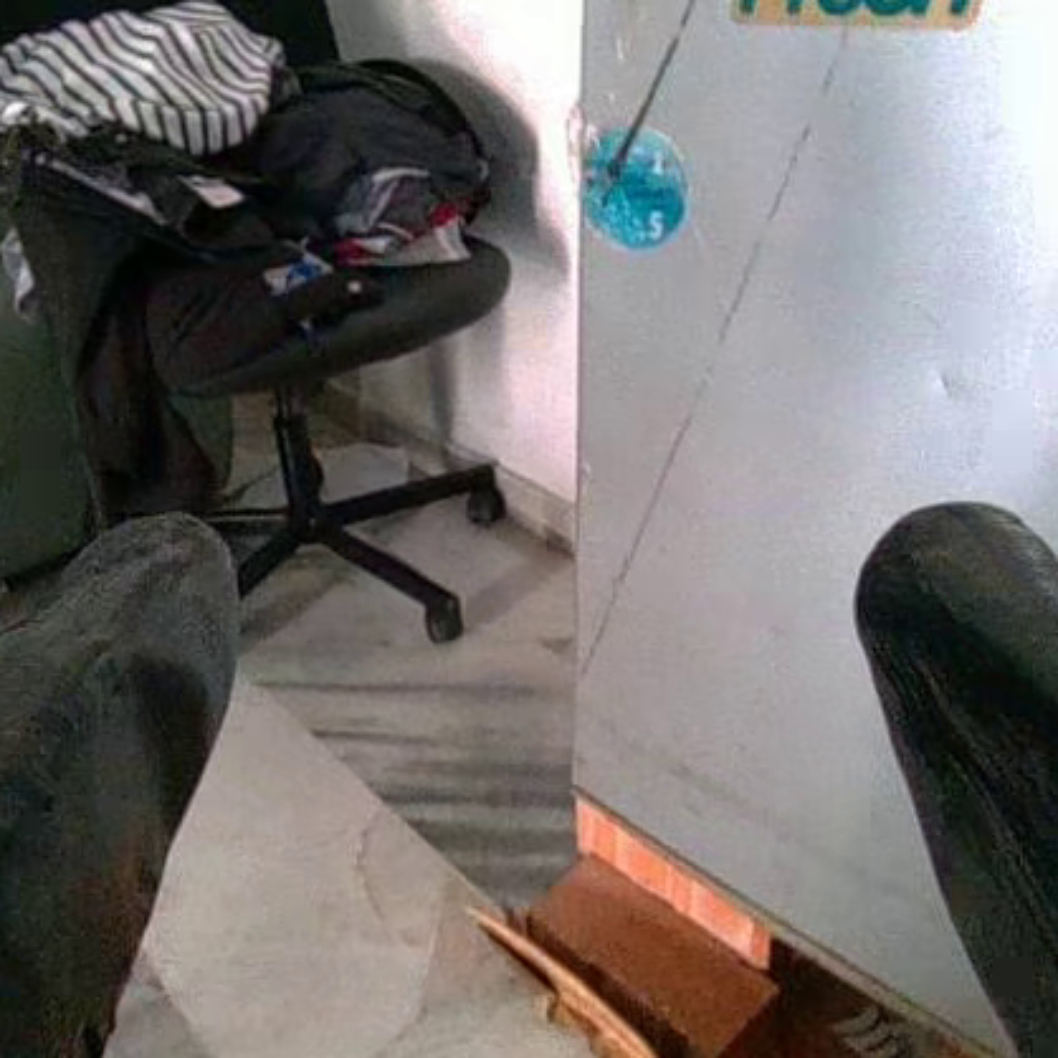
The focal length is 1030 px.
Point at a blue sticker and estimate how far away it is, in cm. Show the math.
Pixel: (636, 191)
Endpoints: (636, 135), (636, 246)
Apparent size = 246 − 135 = 111 px
Real size ≈ 5.7 cm
Distance from the camera = focal length × real size ÷ apparent size = 1030 × 5.7 ÷ 111 = 52.9 cm
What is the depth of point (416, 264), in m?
1.150
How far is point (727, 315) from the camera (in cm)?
53.4
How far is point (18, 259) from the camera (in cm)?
108.7
